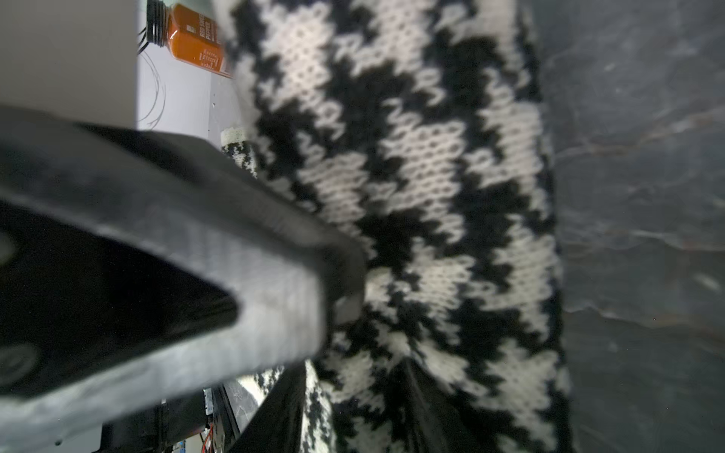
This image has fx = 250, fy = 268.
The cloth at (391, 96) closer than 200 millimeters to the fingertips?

Yes.

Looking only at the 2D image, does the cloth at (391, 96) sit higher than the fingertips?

Yes.

